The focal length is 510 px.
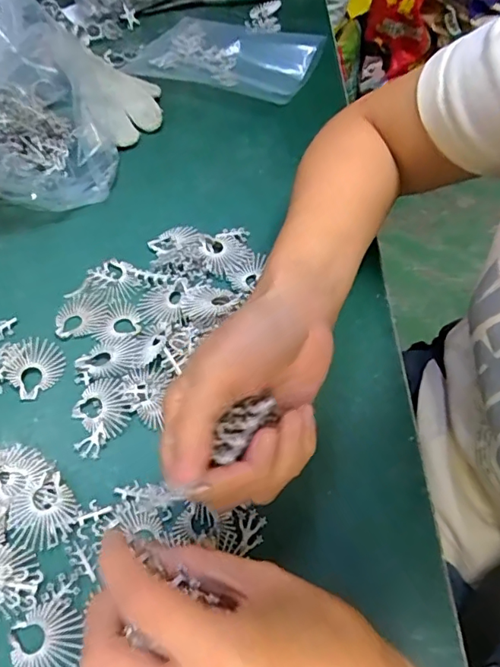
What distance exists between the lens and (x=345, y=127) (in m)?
0.37

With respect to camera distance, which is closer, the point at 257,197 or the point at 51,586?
the point at 51,586

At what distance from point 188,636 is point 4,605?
184 mm

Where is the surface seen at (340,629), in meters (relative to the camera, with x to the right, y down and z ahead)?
(0.033, 0.109, 0.189)

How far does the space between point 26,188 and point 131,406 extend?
0.24 m

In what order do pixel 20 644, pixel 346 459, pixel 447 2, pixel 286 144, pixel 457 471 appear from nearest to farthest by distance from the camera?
pixel 20 644, pixel 346 459, pixel 457 471, pixel 286 144, pixel 447 2

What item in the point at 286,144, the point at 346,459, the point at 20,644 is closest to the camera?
the point at 20,644

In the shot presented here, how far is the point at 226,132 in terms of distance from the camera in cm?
54.3

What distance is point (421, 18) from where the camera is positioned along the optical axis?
4.922 ft

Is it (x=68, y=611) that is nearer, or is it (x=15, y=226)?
(x=68, y=611)

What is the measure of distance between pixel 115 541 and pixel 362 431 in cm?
20.6

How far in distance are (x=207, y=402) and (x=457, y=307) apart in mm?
1261

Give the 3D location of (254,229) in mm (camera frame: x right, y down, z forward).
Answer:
(4, -93, 457)

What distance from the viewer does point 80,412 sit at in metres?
0.36

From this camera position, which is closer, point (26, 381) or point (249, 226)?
point (26, 381)

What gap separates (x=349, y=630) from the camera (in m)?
0.19

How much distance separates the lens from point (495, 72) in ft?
0.93

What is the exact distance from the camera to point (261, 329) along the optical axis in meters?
0.23

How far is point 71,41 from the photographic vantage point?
0.61 m

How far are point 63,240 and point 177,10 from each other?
1.358 feet

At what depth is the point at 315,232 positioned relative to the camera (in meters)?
0.30

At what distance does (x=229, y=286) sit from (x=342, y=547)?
0.698 ft

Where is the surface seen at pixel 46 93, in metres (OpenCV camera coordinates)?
(-0.216, -0.255, 0.545)
